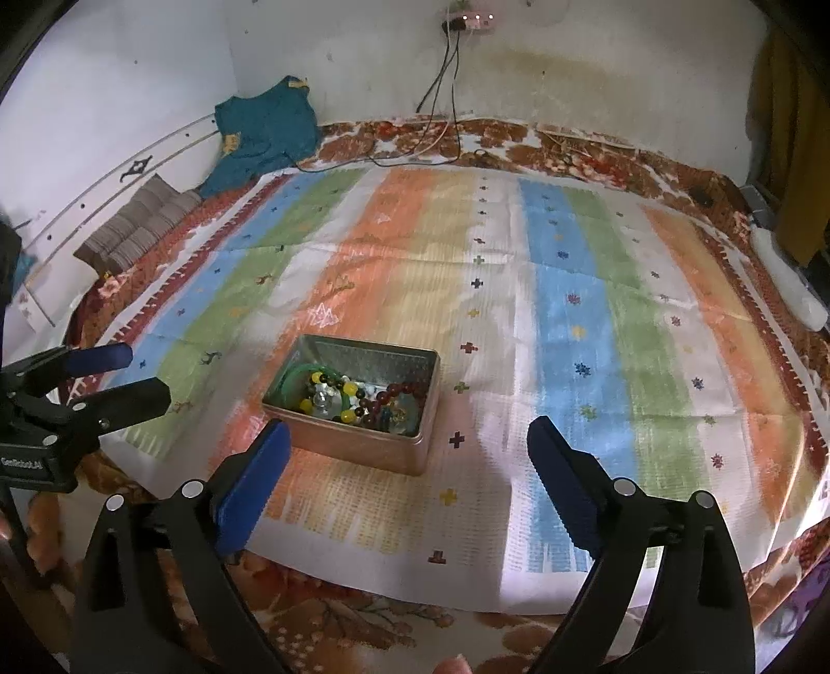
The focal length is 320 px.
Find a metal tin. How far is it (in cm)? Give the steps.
Pixel: (367, 361)
Endpoints: (339, 458), (361, 341)
Size in pixels = sqrt((361 - 339)**2 + (458 - 341)**2) = 119 px
Real size ~ 11.1 cm
Distance = focal length * real size / size in pixels = 320 * 11.1 / 119 = 29.8 cm
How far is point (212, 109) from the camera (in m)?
0.829
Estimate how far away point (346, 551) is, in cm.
20.9
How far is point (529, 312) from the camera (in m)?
0.391
